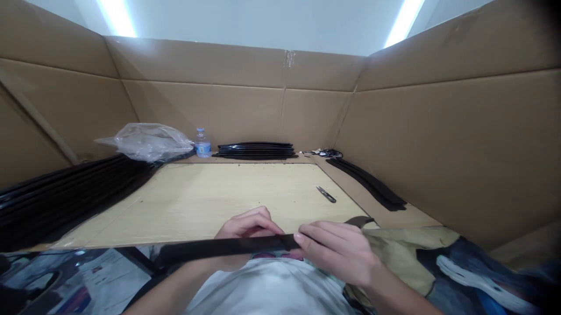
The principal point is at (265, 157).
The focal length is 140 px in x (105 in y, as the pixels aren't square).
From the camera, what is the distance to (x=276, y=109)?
0.721 m

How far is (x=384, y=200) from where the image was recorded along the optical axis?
1.468 feet

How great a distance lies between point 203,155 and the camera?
2.387 feet

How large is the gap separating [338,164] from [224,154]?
59.2cm

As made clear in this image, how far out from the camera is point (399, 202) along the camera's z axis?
17.12 inches

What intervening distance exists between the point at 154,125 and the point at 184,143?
138 millimetres

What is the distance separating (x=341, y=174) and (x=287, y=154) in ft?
0.983

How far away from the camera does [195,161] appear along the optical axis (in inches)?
27.29

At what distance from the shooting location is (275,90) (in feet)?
2.187

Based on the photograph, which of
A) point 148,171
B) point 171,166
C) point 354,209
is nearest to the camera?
point 354,209

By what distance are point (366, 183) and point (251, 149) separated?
1.805 feet

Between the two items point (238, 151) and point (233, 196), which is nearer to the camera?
point (233, 196)

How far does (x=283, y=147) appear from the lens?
0.786 metres

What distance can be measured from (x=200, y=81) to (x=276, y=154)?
0.580 metres

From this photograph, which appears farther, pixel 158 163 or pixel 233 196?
pixel 158 163

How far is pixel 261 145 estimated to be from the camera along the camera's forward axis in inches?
30.19

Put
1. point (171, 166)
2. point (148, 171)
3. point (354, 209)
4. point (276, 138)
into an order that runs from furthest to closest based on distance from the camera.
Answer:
point (276, 138) > point (171, 166) > point (148, 171) > point (354, 209)

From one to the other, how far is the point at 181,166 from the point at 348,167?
0.783 metres

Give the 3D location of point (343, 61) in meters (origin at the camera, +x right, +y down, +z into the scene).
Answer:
(0.339, -0.555, 0.602)

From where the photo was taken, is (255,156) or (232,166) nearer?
(232,166)

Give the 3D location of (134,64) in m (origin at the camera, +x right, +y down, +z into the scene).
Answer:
(-0.543, -0.510, 0.572)

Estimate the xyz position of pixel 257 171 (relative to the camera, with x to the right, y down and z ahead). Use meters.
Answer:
(-0.038, 0.085, 0.616)

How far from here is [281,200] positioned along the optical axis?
1.426ft
